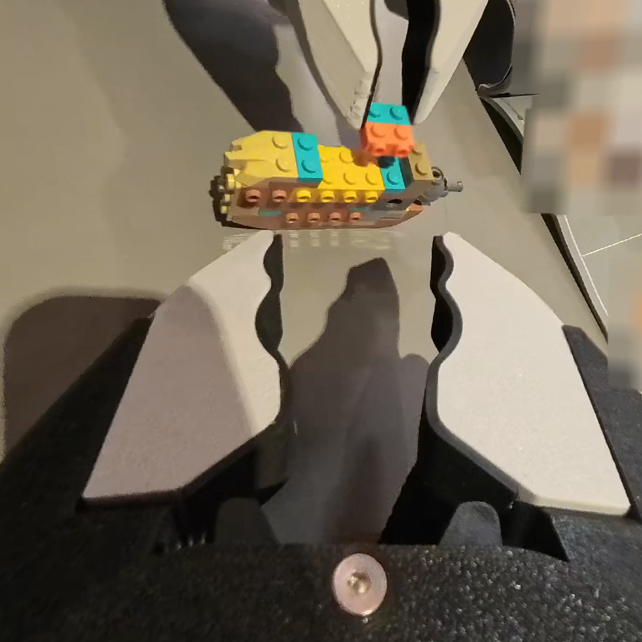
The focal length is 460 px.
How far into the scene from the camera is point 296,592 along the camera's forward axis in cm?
5.4

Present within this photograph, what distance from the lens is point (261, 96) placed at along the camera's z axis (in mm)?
183

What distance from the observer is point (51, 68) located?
0.525 ft

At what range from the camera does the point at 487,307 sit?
3.76 inches

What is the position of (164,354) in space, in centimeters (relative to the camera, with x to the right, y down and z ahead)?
(-2.8, 0.5, 8.8)

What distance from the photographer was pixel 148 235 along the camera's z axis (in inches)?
6.16

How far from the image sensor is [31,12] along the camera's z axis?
16.3 cm

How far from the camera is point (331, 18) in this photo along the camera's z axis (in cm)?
11.2

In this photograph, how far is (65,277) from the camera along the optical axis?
0.15 metres

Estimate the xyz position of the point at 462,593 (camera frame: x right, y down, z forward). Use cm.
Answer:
(1.6, 2.9, 5.2)

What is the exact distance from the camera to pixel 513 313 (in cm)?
9.4

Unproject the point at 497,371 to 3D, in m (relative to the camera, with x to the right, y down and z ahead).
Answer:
(0.032, 0.008, 0.082)
